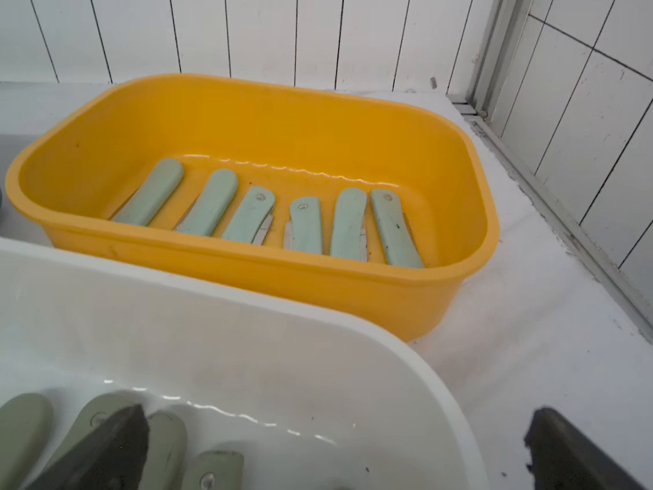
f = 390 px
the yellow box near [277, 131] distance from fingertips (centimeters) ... 23.6
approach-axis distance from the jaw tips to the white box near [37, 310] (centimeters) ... 6.7
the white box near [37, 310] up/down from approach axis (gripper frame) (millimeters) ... 23 down
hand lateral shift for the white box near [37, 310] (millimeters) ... 129 to the left
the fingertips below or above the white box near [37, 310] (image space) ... below
